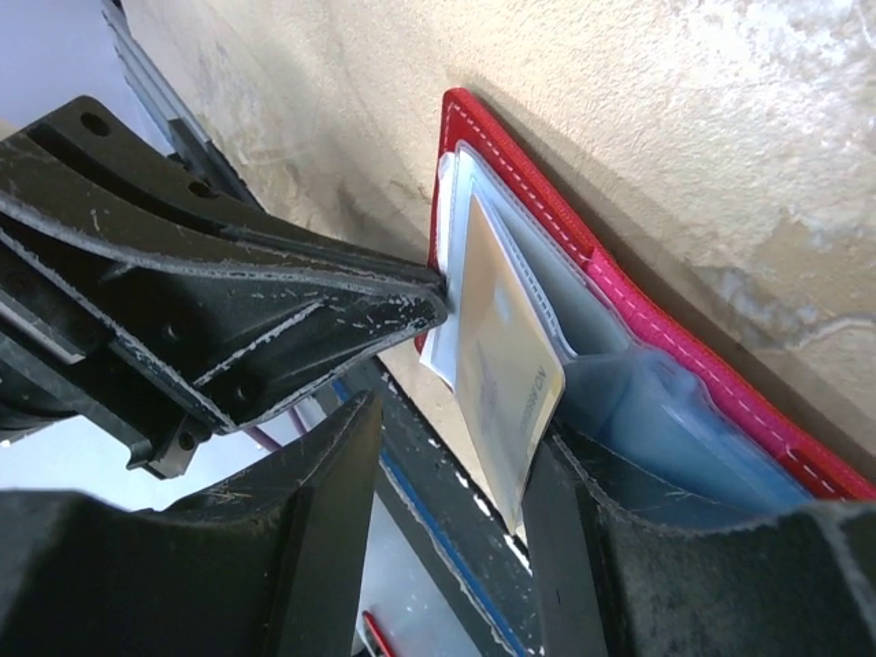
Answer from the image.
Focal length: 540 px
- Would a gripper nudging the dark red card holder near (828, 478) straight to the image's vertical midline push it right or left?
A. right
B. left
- B
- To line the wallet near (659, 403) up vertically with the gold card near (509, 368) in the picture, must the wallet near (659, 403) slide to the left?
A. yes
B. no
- A
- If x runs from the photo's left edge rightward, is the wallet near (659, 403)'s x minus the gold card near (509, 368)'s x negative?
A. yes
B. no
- B
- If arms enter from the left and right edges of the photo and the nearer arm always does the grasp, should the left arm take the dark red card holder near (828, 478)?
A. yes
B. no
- B
